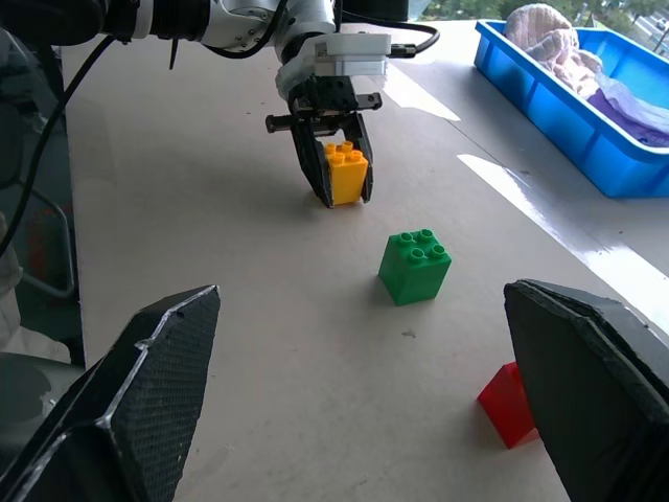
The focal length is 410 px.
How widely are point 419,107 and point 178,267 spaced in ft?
1.161

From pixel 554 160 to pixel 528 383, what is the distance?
429 millimetres

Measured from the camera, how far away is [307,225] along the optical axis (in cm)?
31.5

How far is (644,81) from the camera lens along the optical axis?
0.564m

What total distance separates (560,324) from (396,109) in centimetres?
44.1

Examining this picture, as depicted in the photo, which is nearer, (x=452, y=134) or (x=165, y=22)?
(x=165, y=22)

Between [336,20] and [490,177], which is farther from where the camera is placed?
[490,177]

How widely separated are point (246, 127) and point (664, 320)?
0.382m

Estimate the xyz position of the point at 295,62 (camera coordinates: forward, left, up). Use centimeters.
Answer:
(31.7, 2.5, 14.6)

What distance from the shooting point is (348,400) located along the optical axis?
0.218 metres

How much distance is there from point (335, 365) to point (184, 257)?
12.5 cm

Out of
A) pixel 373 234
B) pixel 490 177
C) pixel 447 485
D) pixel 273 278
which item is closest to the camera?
pixel 447 485

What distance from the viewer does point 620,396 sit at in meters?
0.061

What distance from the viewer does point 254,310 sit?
0.824 feet

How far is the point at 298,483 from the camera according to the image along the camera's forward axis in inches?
7.32

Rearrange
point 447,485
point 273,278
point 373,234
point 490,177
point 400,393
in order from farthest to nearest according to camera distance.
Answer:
point 490,177, point 373,234, point 273,278, point 400,393, point 447,485

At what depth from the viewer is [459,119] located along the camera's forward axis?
482 millimetres

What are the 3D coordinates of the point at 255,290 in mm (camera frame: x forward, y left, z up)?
(263, 46, -25)

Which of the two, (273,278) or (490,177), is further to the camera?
(490,177)

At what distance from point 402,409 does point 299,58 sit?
0.848ft

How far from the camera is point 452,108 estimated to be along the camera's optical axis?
501 millimetres

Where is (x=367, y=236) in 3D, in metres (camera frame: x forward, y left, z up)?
(0.315, -0.030, 0.010)

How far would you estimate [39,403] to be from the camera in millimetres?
299
